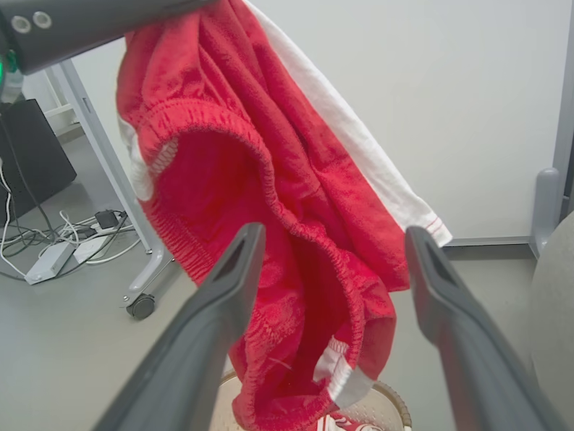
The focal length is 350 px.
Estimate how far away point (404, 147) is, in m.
0.716
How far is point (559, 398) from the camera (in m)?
0.372
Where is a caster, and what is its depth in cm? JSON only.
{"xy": [142, 307], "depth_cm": 87.1}
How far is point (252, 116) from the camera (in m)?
0.157
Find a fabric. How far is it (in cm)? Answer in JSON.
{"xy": [242, 158], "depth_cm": 15.5}
